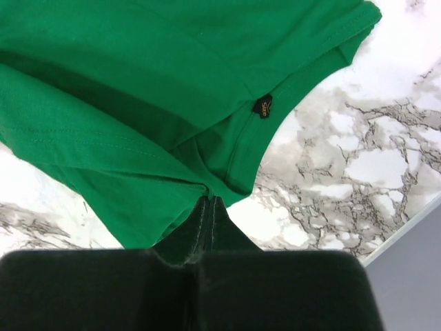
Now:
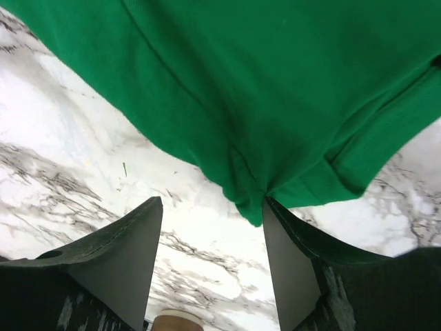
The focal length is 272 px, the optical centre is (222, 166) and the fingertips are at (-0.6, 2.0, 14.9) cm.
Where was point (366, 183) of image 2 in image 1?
[251, 188]
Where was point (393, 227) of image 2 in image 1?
[281, 217]
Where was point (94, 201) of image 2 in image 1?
[64, 238]
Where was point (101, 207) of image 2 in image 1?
[71, 243]
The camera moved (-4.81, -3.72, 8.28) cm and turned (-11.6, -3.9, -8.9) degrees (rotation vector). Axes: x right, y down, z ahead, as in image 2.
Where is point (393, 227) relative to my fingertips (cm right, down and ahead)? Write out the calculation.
Match in image 1: (281, 217)
Lens distortion: small
Without the rotation = (281, 217) rotated by (11.6, 3.9, 8.9) degrees = (295, 172)
Disparity in x = 295 - 393 = -98 px
Pixels from centre = 295 - 222 = 73 px
Depth = (focal length * move right - pixels from centre * move ahead) / disparity = (272 * (-4.81) - 73 * 8.28) / (-98) = (-1308.32 - 604.44) / (-98) = -1912.76 / (-98) = 19.5 cm
Right of the camera = (x - centre x) * depth / focal length = (393 - 222) * 19.5 / 272 = 12.3 cm
Down from the camera = (y - centre y) * depth / focal length = (227 - 166) * 19.5 / 272 = 4.4 cm
Offset = (right, down, depth) - fingertips = (12.3, 4.4, 19.5) - (-0.6, 2.0, 14.9) = (12.9, 2.4, 4.6) cm
Is that point where the fingertips would close? no
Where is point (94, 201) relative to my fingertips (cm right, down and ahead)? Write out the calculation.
Match in image 1: (64, 238)
Lens distortion: small
Without the rotation = (64, 238) rotated by (11.6, 3.9, 8.9) degrees = (87, 158)
Disparity in y = 158 - 201 = -43 px
Pixels from centre = 158 - 166 = -8 px
Depth = (focal length * move down - pixels from centre * move ahead) / disparity = (272 * (-3.72) - (-8) * 8.28) / (-43) = (-1011.84 - (-66.24)) / (-43) = -945.6 / (-43) = 22.0 cm
Right of the camera ~ -10.5 cm
Down from the camera ~ 2.8 cm
Offset = (right, down, depth) - fingertips = (-10.5, 2.8, 22.0) - (-0.6, 2.0, 14.9) = (-9.9, 0.8, 7.1) cm
Is that point where the fingertips would close? no
